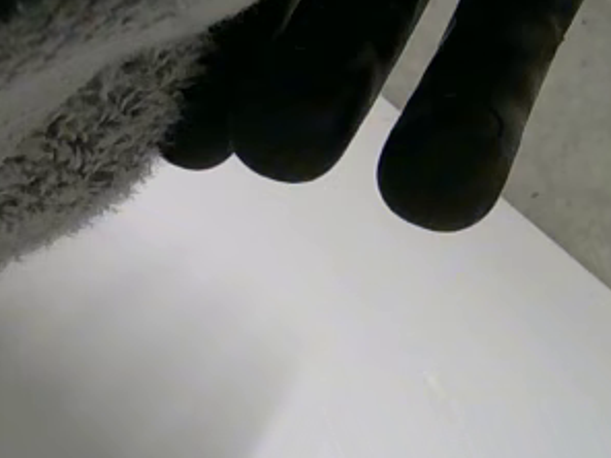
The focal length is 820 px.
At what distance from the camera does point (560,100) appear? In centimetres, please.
66.1 centimetres.
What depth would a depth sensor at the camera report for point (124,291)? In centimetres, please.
25.7 centimetres.
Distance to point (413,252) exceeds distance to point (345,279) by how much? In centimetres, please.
8.6 centimetres.
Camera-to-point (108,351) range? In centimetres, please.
23.1 centimetres.
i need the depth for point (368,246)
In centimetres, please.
42.2 centimetres.
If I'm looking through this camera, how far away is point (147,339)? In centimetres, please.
24.7 centimetres.
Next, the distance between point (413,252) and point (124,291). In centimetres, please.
23.1 centimetres.
